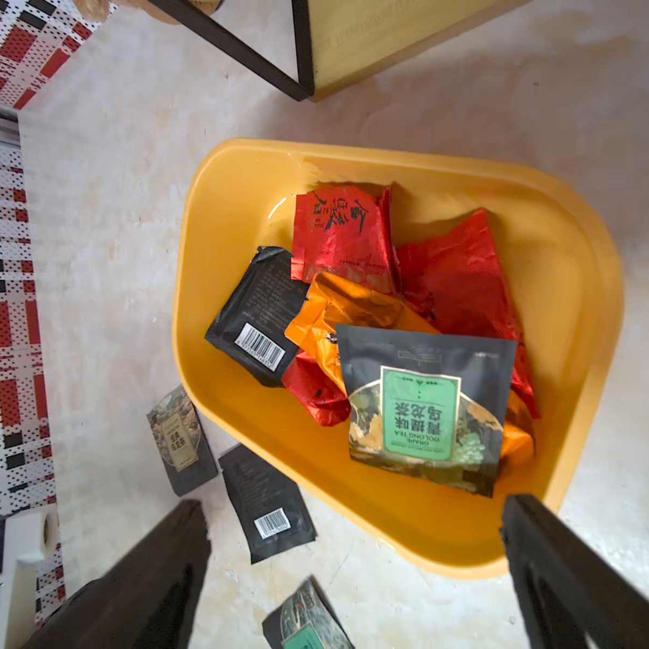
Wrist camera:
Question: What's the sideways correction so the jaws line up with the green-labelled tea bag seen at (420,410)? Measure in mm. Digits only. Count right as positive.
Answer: +34

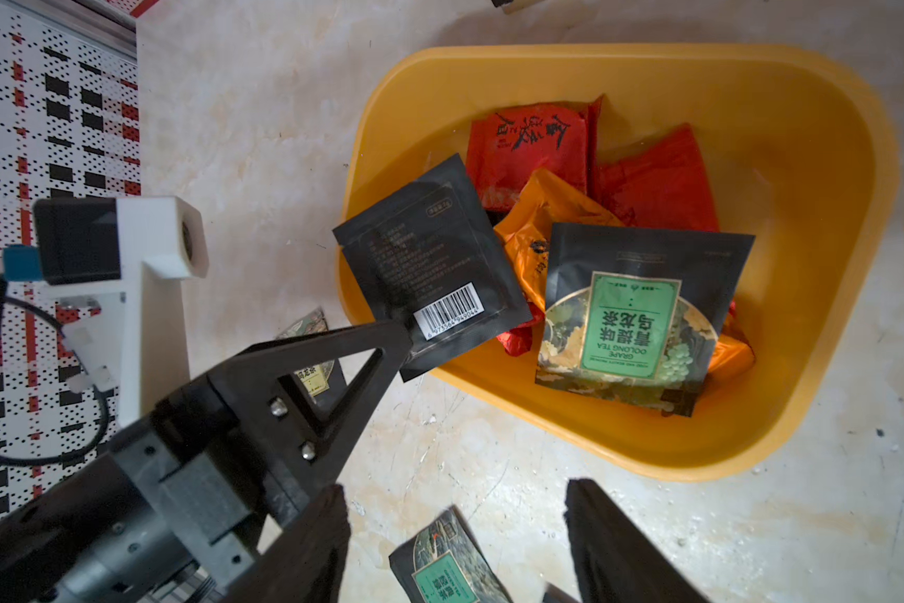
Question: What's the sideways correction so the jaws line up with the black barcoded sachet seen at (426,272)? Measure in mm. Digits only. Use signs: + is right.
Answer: -15

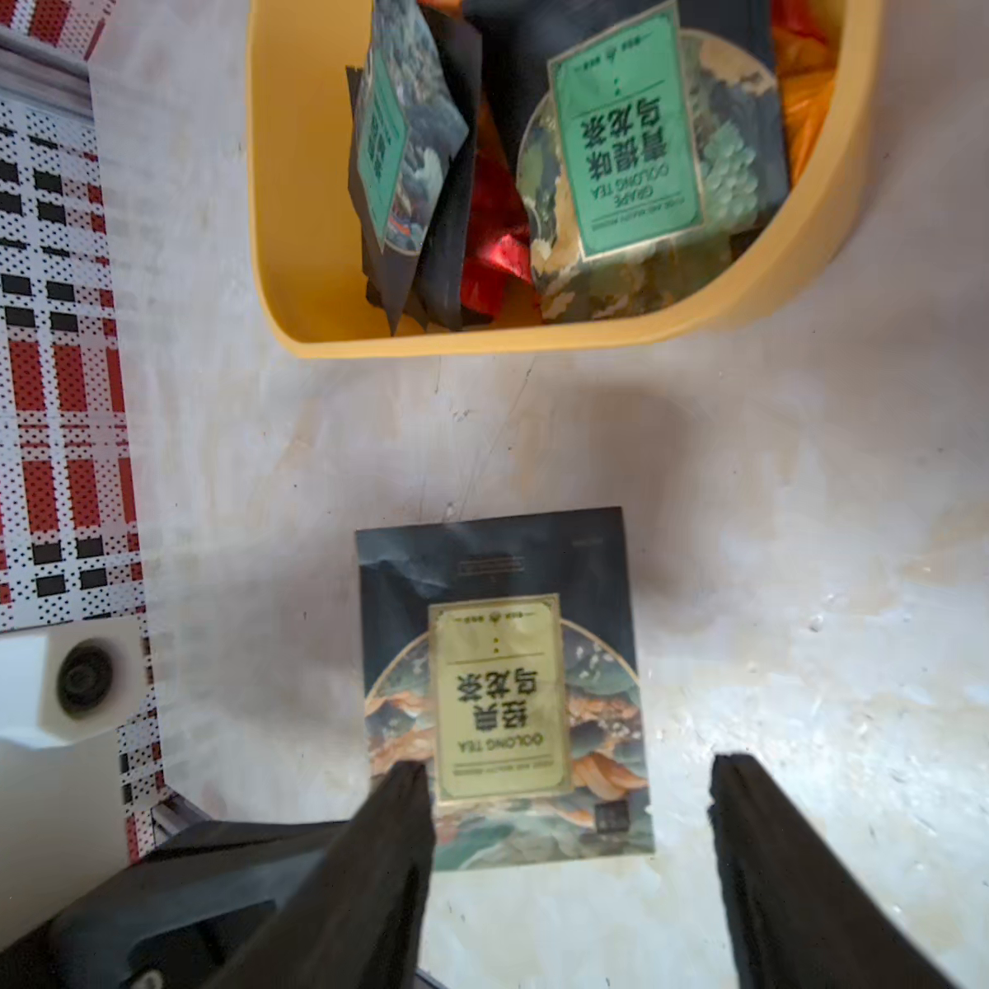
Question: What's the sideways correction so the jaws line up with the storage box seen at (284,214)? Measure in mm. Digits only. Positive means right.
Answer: -128

